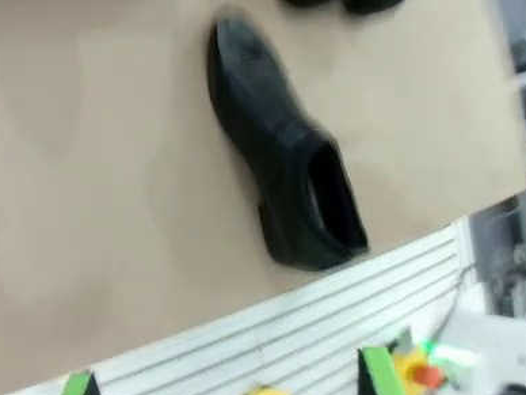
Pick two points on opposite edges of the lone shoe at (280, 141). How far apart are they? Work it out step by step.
True span: about 26.1 cm
Opposite edges: (232, 15), (329, 268)
Span in pixels = sqrt((329 - 232)^2 + (268 - 15)^2) = 271 px
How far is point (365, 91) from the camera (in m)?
0.58
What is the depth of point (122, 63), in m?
0.43
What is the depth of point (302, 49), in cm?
53.3
